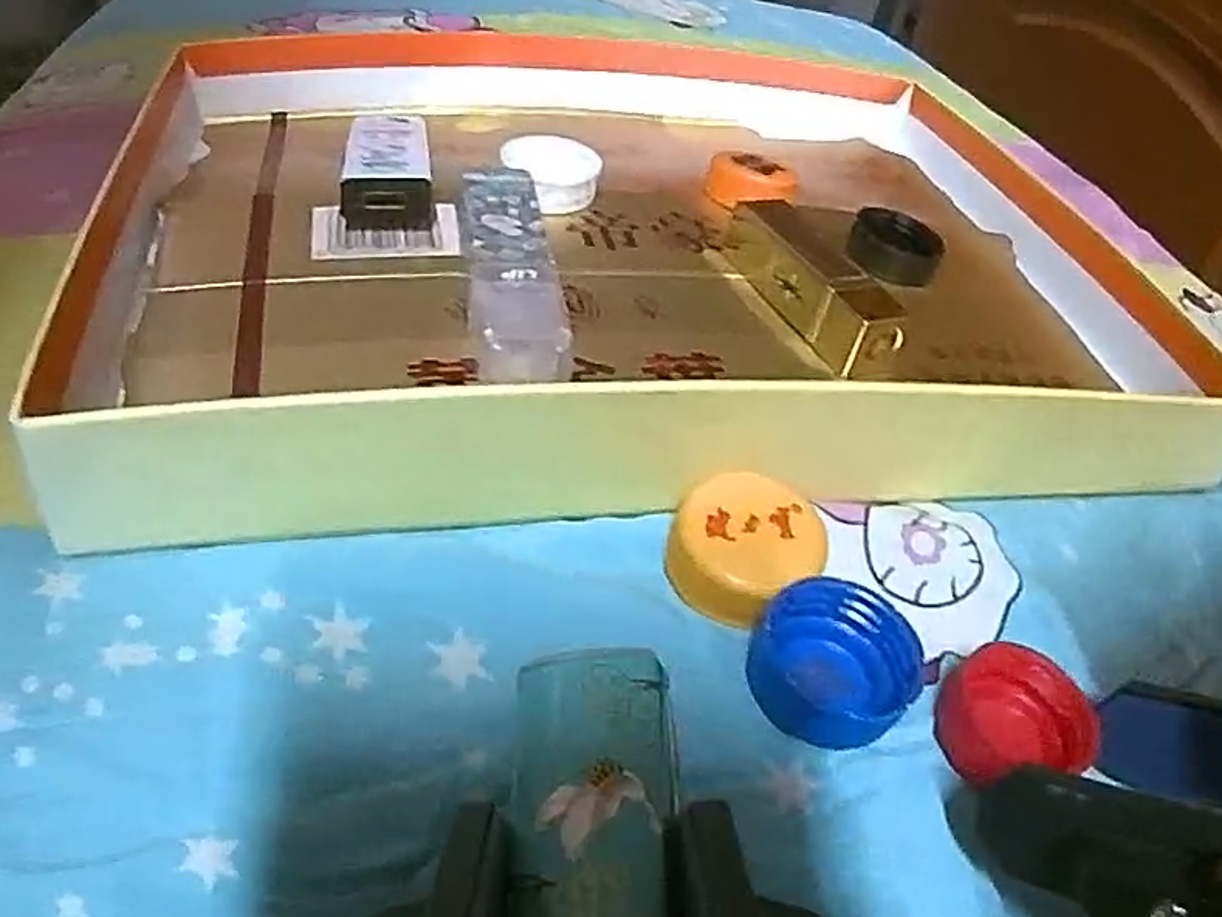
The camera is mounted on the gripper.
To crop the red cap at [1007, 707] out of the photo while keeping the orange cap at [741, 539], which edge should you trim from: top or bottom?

bottom

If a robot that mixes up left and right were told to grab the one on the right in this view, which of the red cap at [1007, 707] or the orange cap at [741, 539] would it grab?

the orange cap

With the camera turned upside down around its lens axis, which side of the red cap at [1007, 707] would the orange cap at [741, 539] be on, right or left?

right

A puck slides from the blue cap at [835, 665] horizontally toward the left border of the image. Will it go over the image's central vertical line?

yes

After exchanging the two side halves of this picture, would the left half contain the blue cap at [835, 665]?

yes

